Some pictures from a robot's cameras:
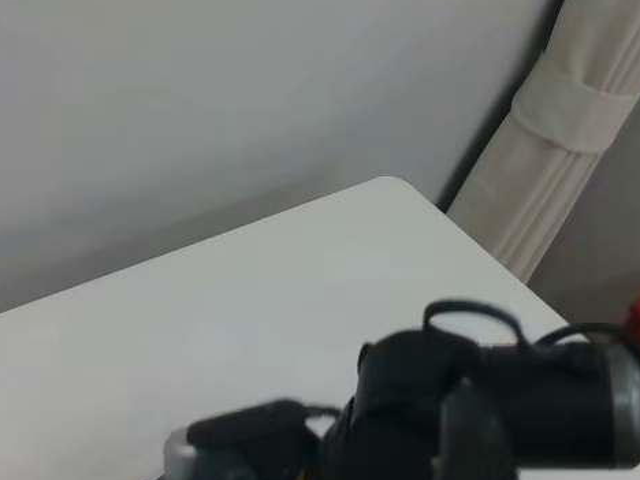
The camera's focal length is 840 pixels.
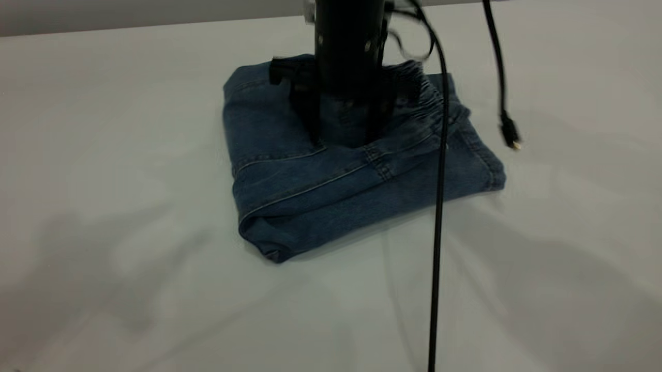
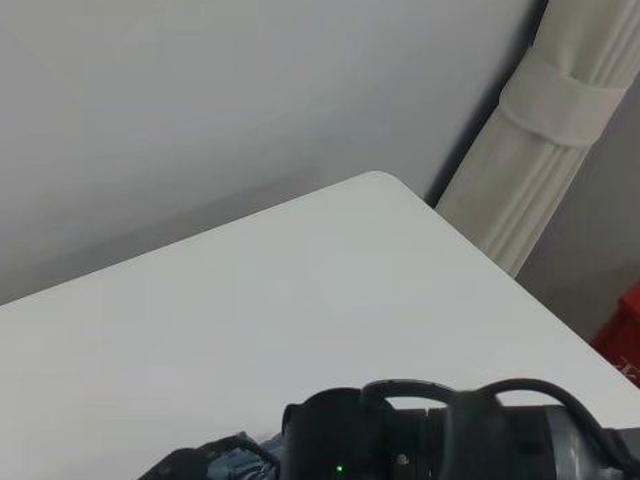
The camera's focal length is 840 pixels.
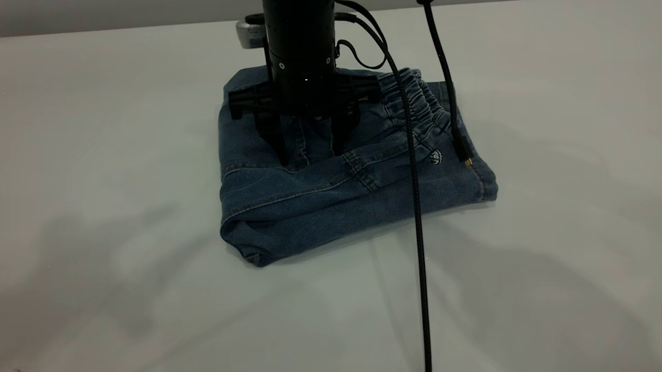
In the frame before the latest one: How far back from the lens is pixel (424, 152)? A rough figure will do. 1.3 metres
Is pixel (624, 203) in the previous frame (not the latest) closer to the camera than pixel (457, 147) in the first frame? No
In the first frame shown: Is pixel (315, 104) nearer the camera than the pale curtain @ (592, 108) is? Yes
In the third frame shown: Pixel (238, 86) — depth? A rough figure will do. 0.9 metres
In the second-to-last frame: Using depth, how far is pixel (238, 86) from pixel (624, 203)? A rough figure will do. 1.0 metres
